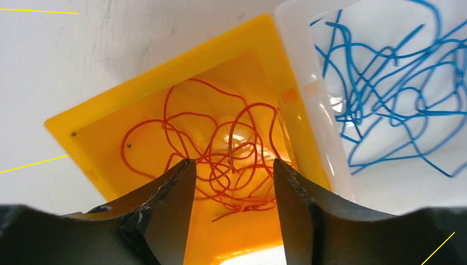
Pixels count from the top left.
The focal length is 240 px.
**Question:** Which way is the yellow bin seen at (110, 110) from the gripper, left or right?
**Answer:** left

